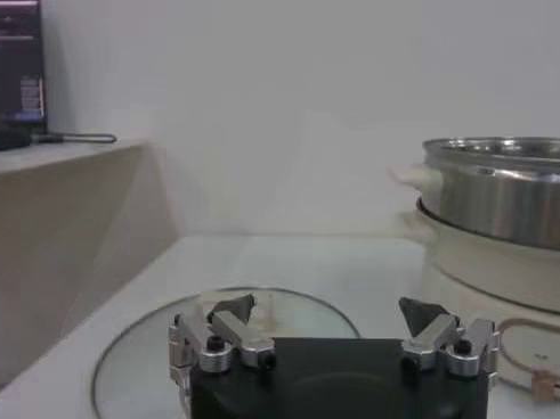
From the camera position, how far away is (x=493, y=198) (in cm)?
31.2

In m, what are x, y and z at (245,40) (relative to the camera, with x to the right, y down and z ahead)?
(-0.062, -0.318, 0.712)

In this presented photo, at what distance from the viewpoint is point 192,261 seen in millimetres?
687

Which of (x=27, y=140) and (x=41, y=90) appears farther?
(x=41, y=90)

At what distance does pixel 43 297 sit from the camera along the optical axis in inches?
36.00

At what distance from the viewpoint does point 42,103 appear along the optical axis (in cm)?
75.3

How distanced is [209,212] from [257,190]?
11.4 cm

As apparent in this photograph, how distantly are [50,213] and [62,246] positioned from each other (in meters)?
0.08

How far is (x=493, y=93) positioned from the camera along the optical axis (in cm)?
66.1

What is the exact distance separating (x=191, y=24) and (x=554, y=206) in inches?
26.80

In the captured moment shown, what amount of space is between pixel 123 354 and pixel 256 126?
1.539 ft

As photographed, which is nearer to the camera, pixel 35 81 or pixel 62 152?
pixel 62 152

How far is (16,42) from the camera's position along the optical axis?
2.441ft

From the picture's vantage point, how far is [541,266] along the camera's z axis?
294 millimetres

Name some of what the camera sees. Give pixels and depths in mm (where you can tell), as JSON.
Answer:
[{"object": "steamer", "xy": [552, 228], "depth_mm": 282}, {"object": "glass cover", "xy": [131, 353]}]

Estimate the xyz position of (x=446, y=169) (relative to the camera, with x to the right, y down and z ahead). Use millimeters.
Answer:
(165, -40, 357)

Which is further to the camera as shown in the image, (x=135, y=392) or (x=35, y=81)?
(x=35, y=81)

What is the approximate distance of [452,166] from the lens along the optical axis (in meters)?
0.35
